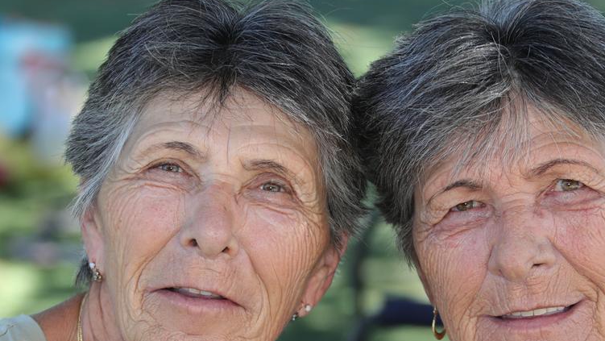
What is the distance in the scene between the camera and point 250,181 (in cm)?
239

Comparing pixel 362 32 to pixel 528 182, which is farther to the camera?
pixel 362 32

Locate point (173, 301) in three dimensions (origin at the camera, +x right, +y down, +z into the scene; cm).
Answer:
(-25, 26, 233)

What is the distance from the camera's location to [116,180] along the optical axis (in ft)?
8.09

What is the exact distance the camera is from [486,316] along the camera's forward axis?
2270 millimetres

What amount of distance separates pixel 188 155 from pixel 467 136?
1.82ft

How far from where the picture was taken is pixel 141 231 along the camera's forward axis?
2371mm

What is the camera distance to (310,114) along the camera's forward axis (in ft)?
7.89

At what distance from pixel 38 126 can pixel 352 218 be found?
4.61 meters

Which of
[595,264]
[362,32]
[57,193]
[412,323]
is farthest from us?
[362,32]

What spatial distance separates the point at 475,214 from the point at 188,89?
0.63 meters

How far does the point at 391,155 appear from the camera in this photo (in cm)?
240

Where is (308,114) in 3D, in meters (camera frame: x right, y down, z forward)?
(0.01, -0.11, 2.40)

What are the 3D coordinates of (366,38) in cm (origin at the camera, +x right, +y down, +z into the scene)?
(47, -98, 886)

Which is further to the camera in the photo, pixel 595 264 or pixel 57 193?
pixel 57 193

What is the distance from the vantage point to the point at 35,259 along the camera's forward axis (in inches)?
231

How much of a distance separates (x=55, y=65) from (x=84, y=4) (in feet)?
10.9

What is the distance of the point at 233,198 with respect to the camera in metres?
2.37

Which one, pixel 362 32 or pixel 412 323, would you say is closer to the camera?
pixel 412 323

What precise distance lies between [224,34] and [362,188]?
0.44 meters

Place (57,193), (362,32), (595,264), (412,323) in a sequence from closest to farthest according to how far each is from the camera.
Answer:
(595,264) < (412,323) < (57,193) < (362,32)

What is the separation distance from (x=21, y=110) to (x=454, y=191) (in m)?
5.01

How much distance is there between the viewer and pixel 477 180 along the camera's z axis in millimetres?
2275
